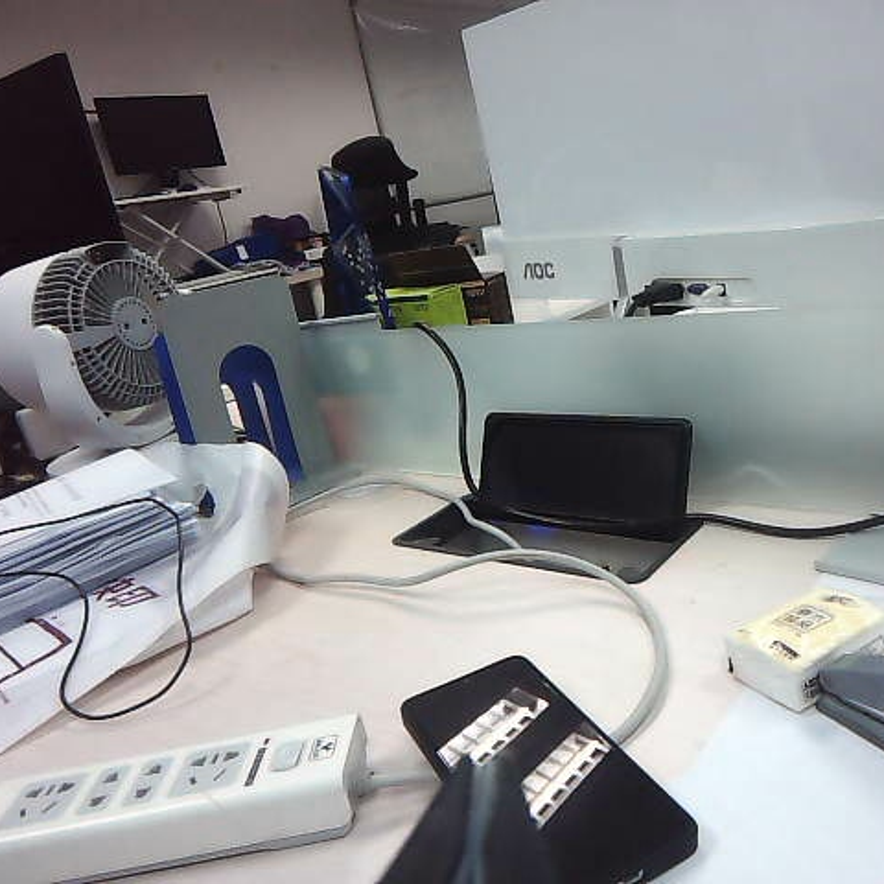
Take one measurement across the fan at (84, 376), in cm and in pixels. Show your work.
Physical size ~ 23.5 cm
Opposite edges: (69, 251), (94, 448)
Apparent size = sqrt((94 - 69)**2 + (448 - 251)**2) = 199 px
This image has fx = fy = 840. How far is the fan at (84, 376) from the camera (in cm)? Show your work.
Depth = focal length * physical size / apparent size = 840 * 23.5 / 199 = 99.2 cm
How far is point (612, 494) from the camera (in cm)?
72.5
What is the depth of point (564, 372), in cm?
76.7
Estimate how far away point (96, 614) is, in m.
0.645
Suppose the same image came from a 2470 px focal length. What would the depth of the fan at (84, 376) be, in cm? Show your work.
Depth = focal length * physical size / apparent size = 2470 * 23.5 / 199 = 291.7 cm
